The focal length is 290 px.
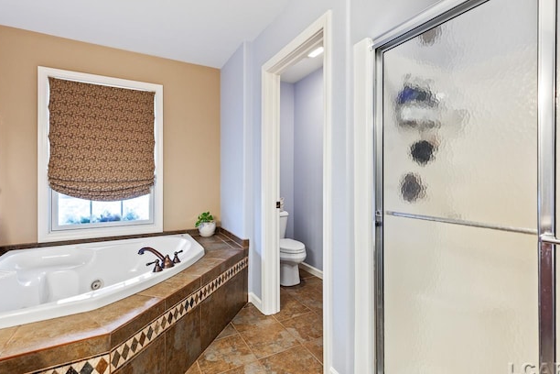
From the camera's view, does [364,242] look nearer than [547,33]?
No

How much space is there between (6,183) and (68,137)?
23.5 inches

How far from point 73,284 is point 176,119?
1786 millimetres

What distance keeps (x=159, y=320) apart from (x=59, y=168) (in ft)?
6.24

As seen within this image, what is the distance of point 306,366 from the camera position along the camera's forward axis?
1822 mm

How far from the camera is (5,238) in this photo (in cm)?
243

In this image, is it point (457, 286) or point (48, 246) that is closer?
point (457, 286)

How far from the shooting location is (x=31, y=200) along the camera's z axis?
251 centimetres

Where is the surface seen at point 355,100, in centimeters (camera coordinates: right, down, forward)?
(39, -45, 150)

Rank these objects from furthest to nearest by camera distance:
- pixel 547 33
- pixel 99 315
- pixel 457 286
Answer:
pixel 99 315
pixel 457 286
pixel 547 33

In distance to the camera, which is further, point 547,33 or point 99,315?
point 99,315

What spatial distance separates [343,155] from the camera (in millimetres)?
1587

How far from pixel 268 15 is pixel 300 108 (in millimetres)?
1582

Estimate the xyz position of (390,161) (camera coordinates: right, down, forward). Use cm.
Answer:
(54, -12, 142)

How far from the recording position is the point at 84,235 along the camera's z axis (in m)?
2.70

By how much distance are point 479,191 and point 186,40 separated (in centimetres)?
263

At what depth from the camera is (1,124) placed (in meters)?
2.39

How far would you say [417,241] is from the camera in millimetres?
1295

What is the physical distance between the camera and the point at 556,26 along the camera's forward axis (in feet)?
2.77

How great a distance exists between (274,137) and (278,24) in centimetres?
86

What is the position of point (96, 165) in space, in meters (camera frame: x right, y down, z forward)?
(-1.72, -0.20, 2.72)

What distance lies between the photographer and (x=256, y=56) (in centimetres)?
259

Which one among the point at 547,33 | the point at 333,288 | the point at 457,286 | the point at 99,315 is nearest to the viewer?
the point at 547,33
